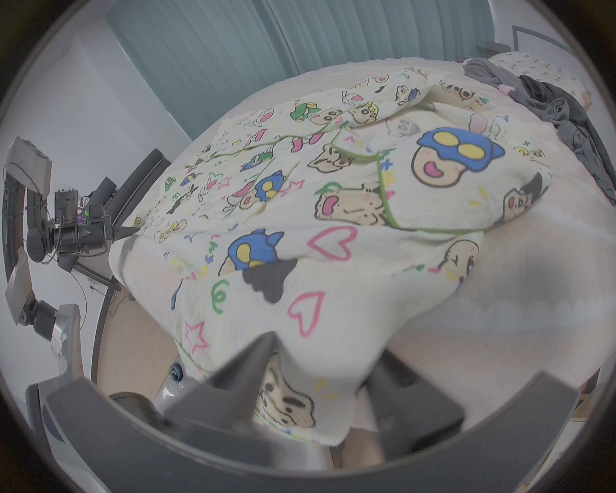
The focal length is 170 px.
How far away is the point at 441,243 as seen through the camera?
0.237ft

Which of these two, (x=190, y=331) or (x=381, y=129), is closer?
(x=190, y=331)

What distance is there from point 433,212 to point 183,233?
22.8 cm

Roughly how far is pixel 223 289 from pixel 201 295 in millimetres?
21

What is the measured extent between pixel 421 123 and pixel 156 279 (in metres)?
0.363

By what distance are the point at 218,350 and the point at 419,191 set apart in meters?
0.155

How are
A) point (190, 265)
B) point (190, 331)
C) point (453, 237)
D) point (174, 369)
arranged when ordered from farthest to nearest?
point (174, 369), point (190, 265), point (190, 331), point (453, 237)

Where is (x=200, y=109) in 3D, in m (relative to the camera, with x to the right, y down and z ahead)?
(-1.224, -1.563, 1.341)

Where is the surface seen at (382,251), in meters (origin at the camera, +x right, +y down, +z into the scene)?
(0.038, 0.002, 0.080)

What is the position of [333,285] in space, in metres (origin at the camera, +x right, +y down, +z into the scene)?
(0.013, 0.019, 0.080)

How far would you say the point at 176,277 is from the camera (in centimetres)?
13.9

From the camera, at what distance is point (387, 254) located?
0.259 ft

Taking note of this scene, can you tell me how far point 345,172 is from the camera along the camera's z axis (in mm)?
127

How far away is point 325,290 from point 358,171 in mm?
98

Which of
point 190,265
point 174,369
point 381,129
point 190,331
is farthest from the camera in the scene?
point 174,369

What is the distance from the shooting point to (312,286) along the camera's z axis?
8.2 centimetres

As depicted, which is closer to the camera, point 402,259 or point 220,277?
point 402,259

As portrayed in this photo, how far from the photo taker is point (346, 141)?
0.427ft

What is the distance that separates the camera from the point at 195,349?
0.305 feet

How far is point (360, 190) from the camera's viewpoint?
0.353 feet

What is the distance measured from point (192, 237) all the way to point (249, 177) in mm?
91

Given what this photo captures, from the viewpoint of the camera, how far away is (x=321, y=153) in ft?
0.502

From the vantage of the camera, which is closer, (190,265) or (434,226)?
(434,226)
